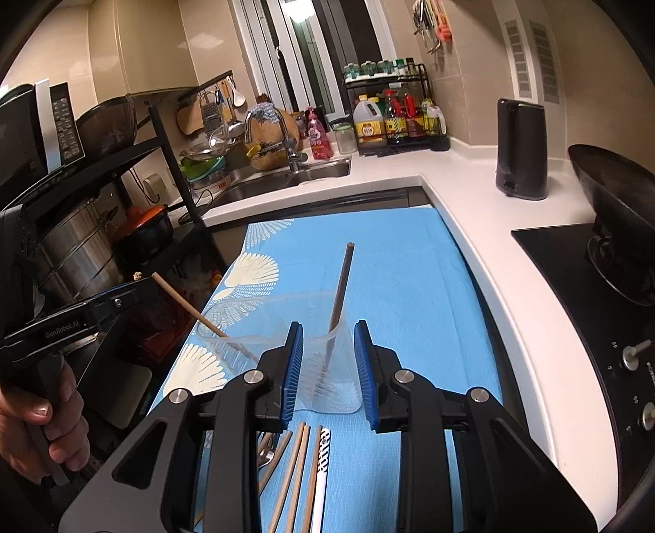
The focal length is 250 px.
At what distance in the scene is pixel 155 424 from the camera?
5.1 centimetres

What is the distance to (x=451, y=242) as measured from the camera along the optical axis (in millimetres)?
488

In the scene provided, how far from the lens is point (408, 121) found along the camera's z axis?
96.8 centimetres

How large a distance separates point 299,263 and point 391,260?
201mm

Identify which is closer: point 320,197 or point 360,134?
point 320,197

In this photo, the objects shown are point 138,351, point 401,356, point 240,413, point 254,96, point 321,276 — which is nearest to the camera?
point 240,413

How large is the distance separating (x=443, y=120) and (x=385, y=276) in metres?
0.789

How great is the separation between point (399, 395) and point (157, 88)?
1.370 meters

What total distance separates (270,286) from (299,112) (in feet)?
3.573

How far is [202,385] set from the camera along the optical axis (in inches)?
13.63

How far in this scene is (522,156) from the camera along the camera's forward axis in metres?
0.409

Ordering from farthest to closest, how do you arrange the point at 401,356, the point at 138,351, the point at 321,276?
the point at 138,351, the point at 321,276, the point at 401,356

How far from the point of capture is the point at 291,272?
537 mm

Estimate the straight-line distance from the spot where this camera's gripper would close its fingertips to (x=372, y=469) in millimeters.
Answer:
205

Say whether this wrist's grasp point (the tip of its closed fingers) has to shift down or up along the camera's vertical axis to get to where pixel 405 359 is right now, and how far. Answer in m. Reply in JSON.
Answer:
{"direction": "down", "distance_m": 0.085}

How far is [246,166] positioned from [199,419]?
1.463m

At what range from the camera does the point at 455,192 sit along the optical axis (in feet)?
1.854

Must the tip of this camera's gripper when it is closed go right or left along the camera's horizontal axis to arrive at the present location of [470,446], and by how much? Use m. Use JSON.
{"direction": "right", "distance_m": 0.041}

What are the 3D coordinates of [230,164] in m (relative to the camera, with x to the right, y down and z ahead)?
(-0.557, -0.605, 1.289)

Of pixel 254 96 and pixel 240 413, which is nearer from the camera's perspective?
pixel 240 413

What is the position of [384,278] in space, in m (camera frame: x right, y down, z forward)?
(0.104, 0.016, 0.449)

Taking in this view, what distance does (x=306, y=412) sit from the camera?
0.287 m

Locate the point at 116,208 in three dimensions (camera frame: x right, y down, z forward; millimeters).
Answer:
(-683, -195, 586)

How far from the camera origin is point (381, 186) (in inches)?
29.83

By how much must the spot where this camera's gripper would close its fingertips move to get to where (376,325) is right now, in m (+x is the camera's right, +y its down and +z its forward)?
(0.074, 0.049, 0.243)

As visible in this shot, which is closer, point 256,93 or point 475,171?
point 475,171

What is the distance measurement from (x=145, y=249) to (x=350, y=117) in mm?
1124
